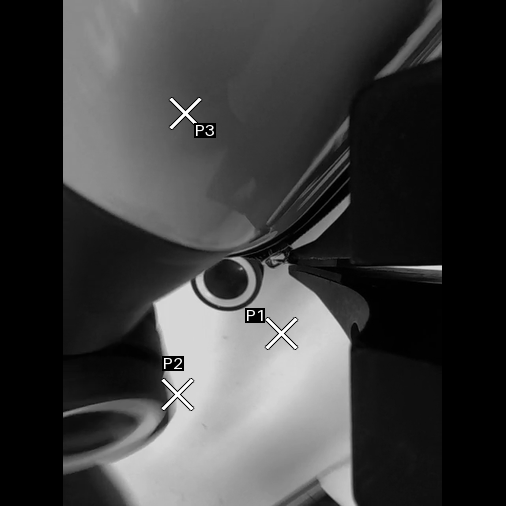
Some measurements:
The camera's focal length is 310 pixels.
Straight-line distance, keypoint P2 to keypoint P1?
roughly 13.8 centimetres
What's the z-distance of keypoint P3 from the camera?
Around 5.3 centimetres.
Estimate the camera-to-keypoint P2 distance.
The camera is 32.9 centimetres from keypoint P2.
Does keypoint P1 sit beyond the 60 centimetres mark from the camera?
No.
